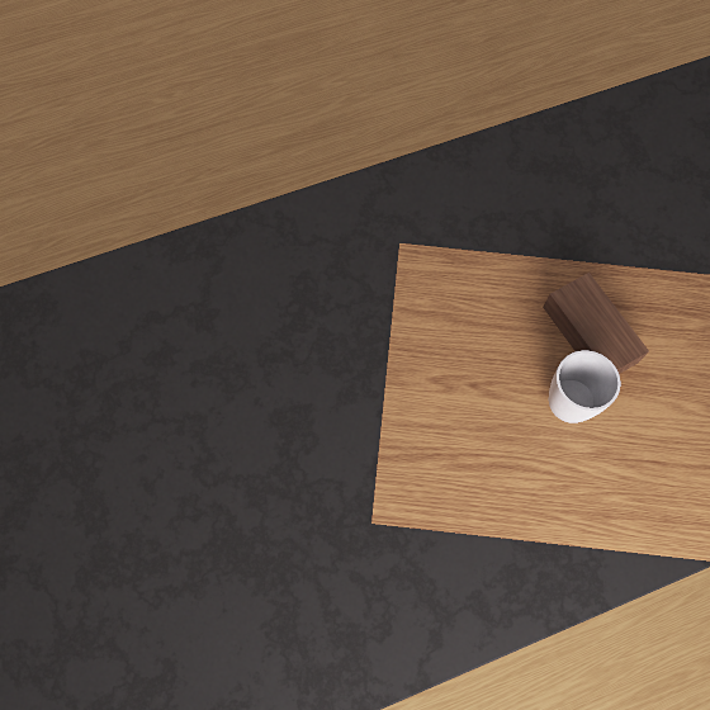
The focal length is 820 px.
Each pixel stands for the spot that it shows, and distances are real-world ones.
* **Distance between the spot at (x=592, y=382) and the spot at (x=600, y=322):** 6.9 cm
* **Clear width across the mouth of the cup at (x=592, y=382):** 6.2 cm
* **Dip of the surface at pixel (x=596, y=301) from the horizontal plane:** 0°
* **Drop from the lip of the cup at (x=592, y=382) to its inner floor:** 6.6 cm
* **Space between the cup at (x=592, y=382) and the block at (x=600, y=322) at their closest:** 0.8 cm
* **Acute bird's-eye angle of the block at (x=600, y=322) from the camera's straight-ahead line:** 32°
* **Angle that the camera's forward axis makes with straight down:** 22°
